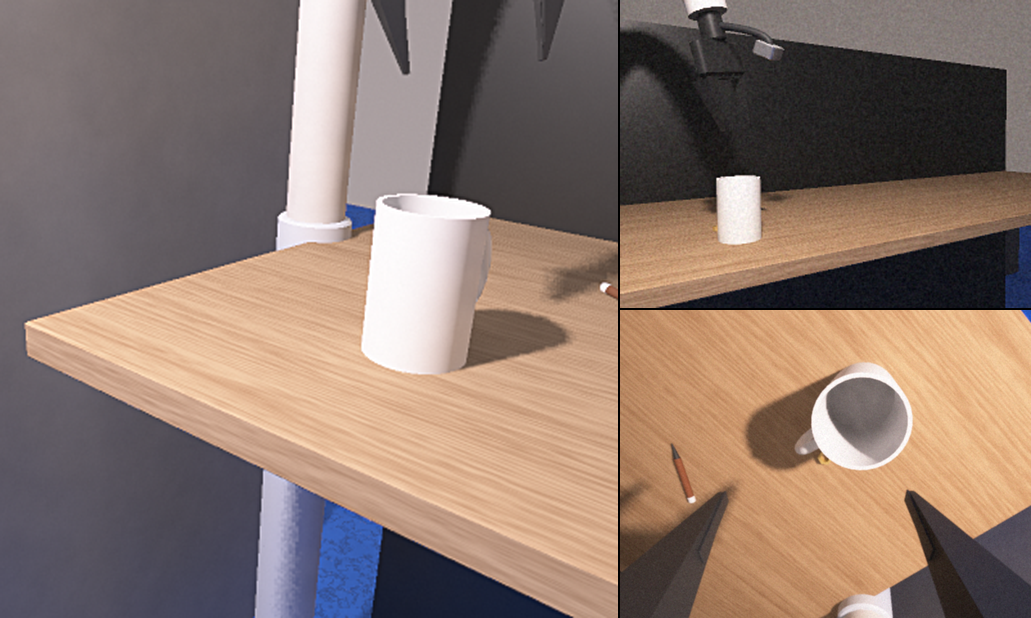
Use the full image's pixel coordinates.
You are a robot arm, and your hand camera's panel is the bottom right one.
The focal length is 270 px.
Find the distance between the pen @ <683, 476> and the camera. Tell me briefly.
Roughly 38.4 centimetres from the viewpoint.

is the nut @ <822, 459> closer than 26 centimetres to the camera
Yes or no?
No

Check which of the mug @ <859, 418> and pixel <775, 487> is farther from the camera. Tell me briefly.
Pixel <775, 487> is farther.

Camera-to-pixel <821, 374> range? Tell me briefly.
Estimated at 31.1 centimetres.

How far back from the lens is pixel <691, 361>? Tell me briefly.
I'd estimate 32.4 centimetres.

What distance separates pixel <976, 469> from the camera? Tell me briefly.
It's about 33.2 centimetres away.

